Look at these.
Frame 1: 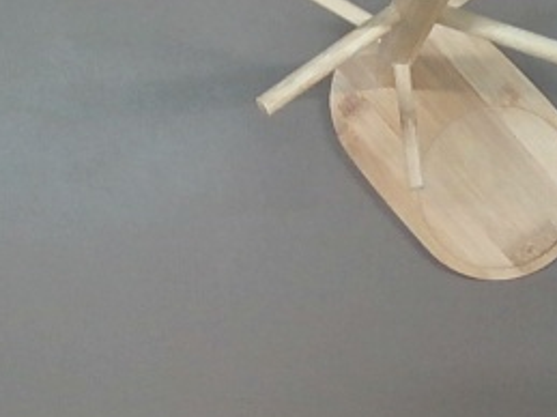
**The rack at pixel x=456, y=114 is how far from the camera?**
61.5 centimetres

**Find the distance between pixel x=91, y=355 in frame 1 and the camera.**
64.7 centimetres

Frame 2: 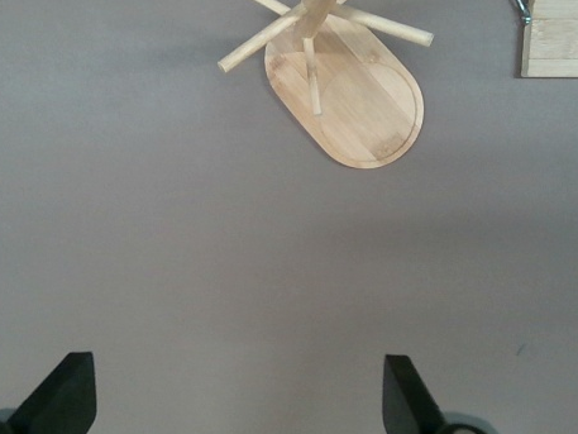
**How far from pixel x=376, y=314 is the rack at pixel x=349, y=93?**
29.1 centimetres

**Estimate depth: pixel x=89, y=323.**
65.2 centimetres

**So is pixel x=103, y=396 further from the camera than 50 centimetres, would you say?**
yes

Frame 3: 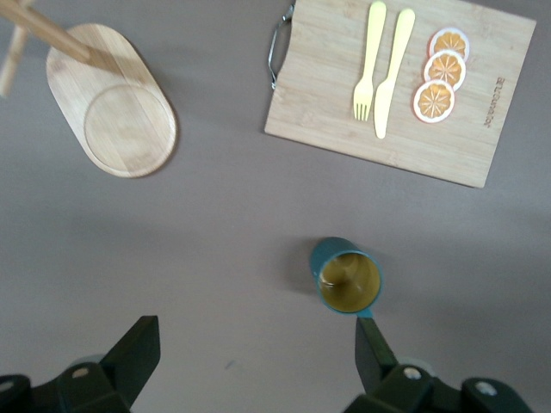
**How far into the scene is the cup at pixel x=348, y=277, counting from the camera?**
50.4 centimetres

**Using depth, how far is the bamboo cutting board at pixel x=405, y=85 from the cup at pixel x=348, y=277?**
28.7 centimetres

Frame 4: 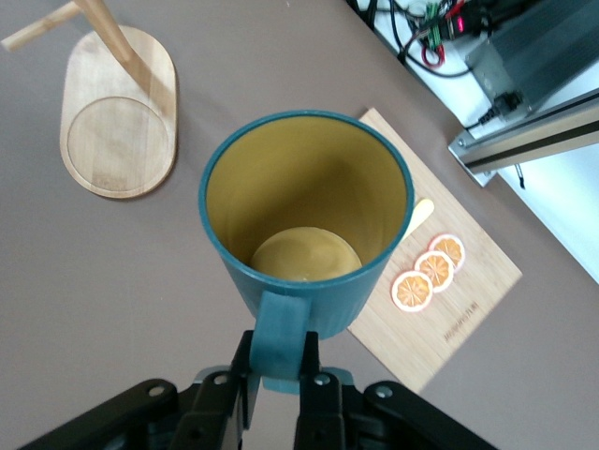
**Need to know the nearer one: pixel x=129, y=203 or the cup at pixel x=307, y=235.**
the cup at pixel x=307, y=235

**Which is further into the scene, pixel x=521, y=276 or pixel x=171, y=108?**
pixel x=521, y=276

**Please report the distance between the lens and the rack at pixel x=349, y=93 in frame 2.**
59.0 centimetres

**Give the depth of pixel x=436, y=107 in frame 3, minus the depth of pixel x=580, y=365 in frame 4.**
-9.6 centimetres

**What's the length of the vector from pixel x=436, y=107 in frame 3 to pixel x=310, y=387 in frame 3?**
46.2 centimetres

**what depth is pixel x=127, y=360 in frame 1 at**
64.5 centimetres

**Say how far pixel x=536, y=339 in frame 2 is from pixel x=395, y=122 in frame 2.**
35.6 centimetres

